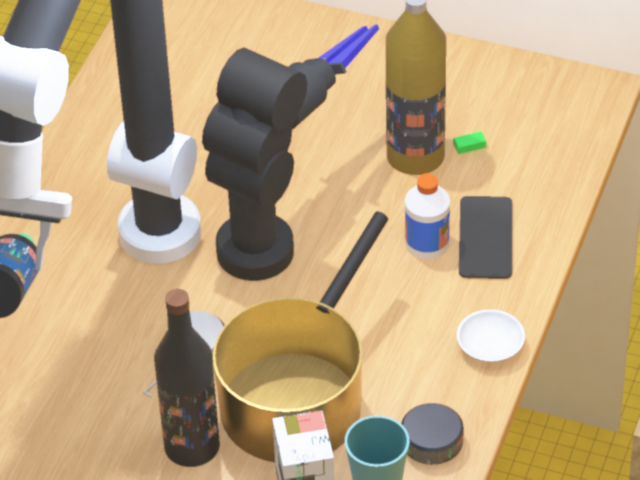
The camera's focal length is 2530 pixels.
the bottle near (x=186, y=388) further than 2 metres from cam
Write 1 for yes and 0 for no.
1

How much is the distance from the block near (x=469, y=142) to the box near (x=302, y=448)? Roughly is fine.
Approx. 0.7 metres

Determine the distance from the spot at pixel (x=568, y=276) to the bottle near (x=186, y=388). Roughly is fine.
Approx. 0.7 metres

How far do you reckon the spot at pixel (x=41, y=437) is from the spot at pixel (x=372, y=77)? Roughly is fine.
Approx. 0.8 metres

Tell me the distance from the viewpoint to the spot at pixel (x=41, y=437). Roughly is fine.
Approx. 3.4 metres

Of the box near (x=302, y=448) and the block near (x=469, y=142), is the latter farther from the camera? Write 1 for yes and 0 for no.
1

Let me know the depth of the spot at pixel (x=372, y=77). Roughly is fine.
Approx. 3.9 metres

